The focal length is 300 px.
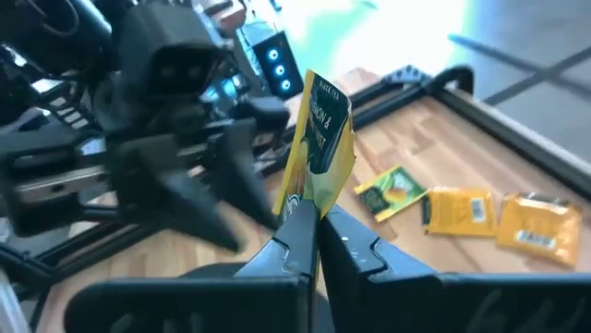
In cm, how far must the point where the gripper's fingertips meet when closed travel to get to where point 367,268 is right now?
4.8

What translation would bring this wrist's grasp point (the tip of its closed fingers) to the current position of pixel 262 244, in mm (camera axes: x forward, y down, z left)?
(310, 93, 53)

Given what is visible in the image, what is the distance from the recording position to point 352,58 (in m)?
2.38

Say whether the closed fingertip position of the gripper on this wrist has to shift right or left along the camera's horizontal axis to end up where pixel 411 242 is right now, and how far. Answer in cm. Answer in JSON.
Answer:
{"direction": "right", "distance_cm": 12.8}

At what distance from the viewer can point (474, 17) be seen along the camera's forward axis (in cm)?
219.0

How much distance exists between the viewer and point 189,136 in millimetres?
202

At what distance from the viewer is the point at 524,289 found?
34 mm

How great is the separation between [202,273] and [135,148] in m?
0.31

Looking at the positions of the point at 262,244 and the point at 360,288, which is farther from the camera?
the point at 262,244

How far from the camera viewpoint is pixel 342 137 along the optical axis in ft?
0.31

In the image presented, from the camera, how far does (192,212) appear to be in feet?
0.53

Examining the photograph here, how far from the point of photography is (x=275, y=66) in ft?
6.65

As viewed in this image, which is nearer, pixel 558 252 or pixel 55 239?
pixel 558 252

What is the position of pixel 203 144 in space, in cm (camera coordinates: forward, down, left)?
(21.4, -1.4, 6.4)

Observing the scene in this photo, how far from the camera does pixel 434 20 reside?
92.41 inches

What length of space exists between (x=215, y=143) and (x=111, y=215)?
8.0 cm

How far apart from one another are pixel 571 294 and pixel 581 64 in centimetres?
216.5

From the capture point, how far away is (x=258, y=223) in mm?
190

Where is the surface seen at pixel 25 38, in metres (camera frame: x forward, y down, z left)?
(0.170, -0.072, 0.153)

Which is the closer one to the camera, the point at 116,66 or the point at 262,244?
the point at 116,66

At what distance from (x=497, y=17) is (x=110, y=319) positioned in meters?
2.73

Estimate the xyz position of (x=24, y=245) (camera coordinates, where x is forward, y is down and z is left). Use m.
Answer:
(0.481, 0.131, 0.436)

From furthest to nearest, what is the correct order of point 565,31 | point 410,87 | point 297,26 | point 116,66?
point 297,26 > point 565,31 > point 410,87 > point 116,66

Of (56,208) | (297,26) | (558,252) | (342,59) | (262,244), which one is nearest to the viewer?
(56,208)

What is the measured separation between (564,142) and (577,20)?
1060mm

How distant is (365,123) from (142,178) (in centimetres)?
41.0

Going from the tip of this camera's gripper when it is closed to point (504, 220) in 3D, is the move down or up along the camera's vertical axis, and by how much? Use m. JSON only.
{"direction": "down", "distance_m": 0.043}
